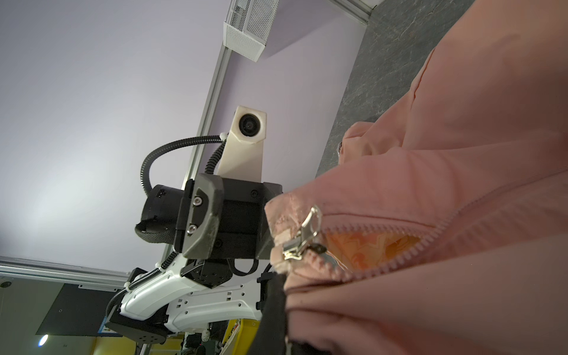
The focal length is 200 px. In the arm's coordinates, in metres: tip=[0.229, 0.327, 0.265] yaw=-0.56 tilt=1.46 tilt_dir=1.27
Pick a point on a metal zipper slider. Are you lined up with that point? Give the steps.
Metal zipper slider: pixel (294, 247)
Where the gripper would land if lowered straight down: (561, 329)
Offset right in the image ≈ 0.019 m (measured parallel to the ground, though from here the point appears left of the landing spot)
Offset up in the image ≈ 0.009 m
Image right, in the arm's axes = (cos(yaw), sin(yaw)) = (cos(-0.56), sin(-0.56)) = (0.847, -0.531)
Image up, in the arm's axes = (-sin(yaw), cos(yaw)) = (0.531, 0.847)
Move = offset right × image right + offset up × image up = 0.019 × (0.847, -0.531) + 0.009 × (0.531, 0.847) = (0.021, -0.002) m
Goal = tip + move = (0.229, 0.327) + (0.021, -0.002) = (0.250, 0.325) m
Distance to move = √(0.021² + (-0.002)²) = 0.021 m
Lined up (within 0.02 m)? 0.021 ≥ 0.02, so no
